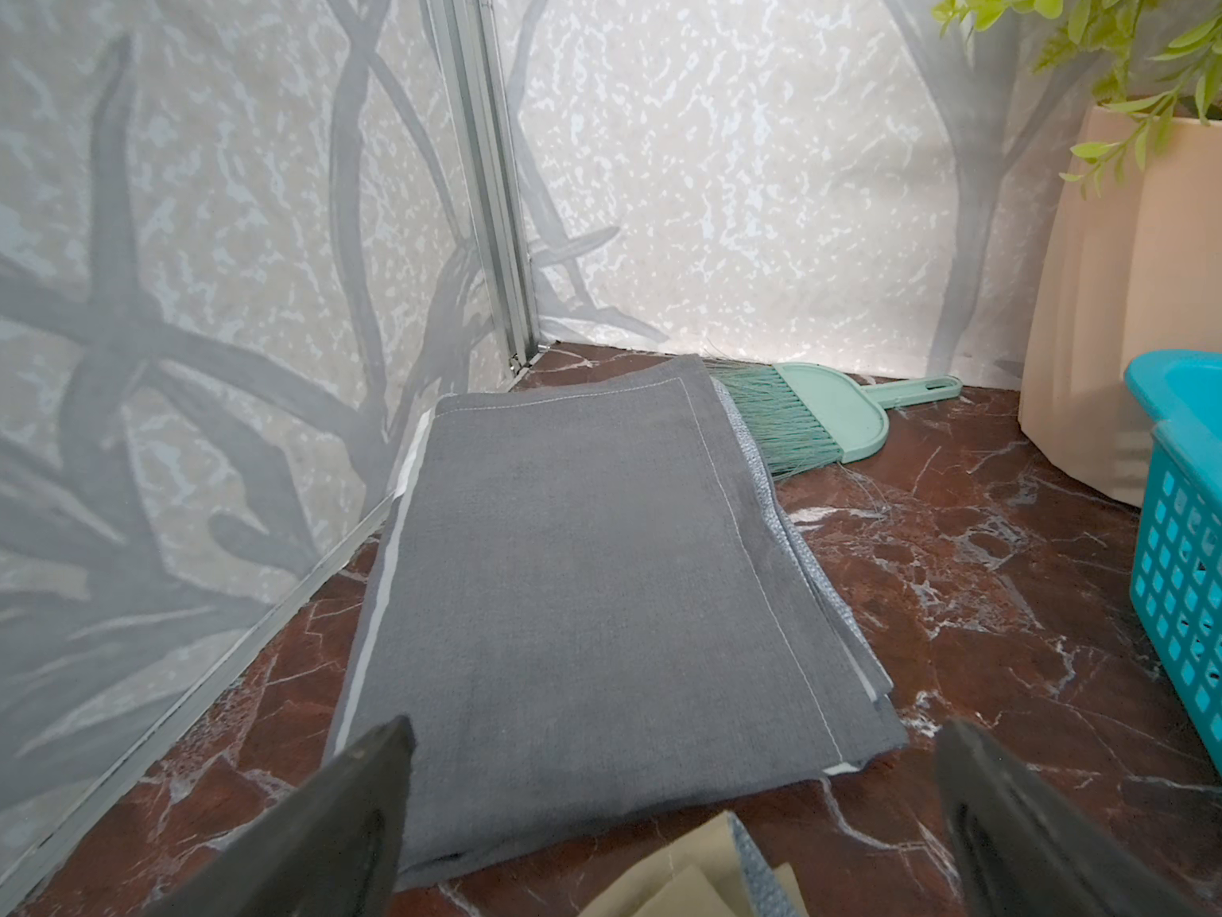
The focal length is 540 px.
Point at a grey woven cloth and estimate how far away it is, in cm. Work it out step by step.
Position in the image: (611, 650)
Edge pixels: (351, 664), (801, 540)
Size in the image = sqrt((801 - 351)^2 + (664 - 540)^2) = 467 px
Actual size ≈ 20.3 cm
Distance from the camera = focal length * actual size / size in the image = 540 * 20.3 / 467 = 23.5 cm
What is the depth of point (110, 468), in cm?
23.3
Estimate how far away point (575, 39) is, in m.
0.405
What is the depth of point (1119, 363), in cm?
27.7
